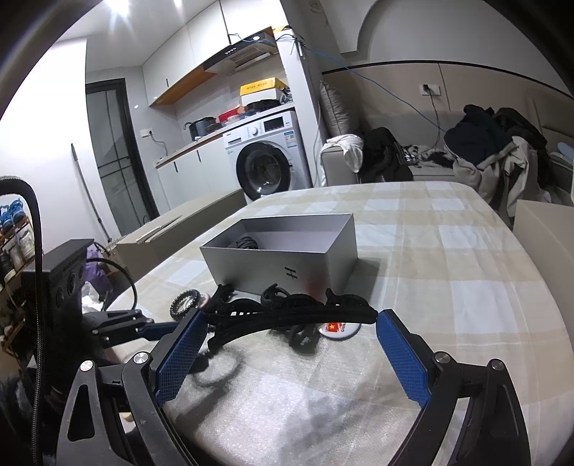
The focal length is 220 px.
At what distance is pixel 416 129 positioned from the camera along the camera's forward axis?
1.26 metres

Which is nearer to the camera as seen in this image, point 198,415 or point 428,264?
point 198,415

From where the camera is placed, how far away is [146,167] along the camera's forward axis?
6.387 feet

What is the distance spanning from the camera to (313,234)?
0.966 ft

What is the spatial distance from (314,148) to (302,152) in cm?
8.7

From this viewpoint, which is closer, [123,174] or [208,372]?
[208,372]

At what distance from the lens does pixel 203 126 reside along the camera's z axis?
1.70 m

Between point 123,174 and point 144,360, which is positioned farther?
point 123,174

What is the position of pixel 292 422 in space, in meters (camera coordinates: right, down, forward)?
(0.000, 0.122, 0.120)

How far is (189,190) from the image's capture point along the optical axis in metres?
2.04

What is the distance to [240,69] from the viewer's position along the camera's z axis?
162.2cm

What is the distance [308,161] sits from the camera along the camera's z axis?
1.42 metres

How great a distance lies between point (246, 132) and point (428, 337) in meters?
1.62

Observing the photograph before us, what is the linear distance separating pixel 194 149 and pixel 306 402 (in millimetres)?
2136

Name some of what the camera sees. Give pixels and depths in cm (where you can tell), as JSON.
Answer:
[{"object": "black toothed hair band", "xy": [287, 314]}, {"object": "round badge", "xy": [337, 328], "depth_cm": 18.6}]

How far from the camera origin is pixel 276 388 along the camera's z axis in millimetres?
150

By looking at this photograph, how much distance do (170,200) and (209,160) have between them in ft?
2.83

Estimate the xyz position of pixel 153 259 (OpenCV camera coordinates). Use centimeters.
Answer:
(-37.8, 3.0, 51.3)
